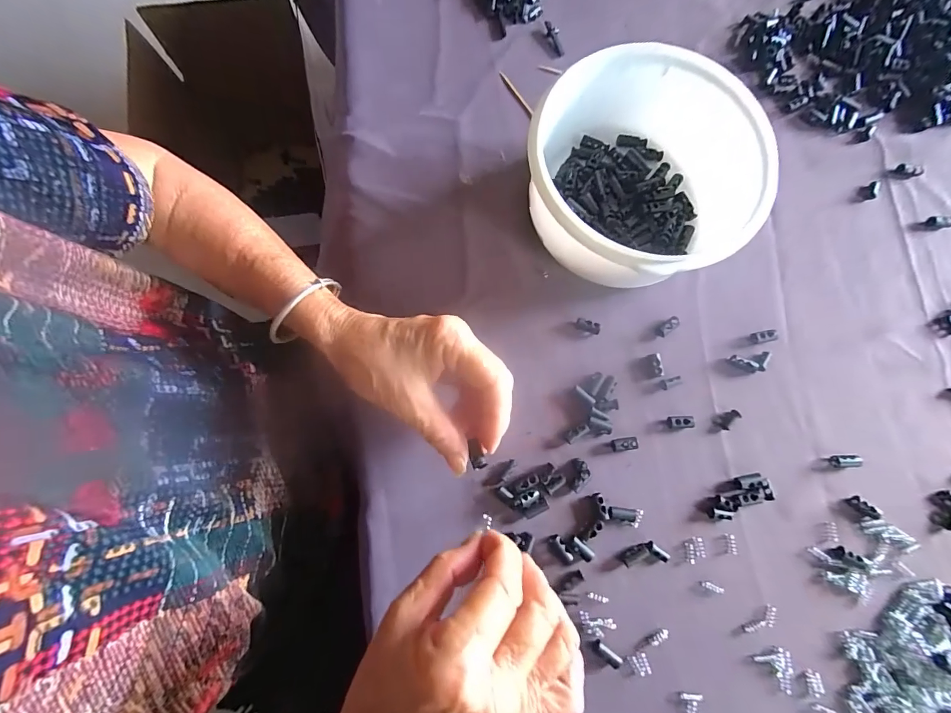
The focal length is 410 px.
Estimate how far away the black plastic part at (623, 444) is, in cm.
30.1
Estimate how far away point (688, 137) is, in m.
0.264
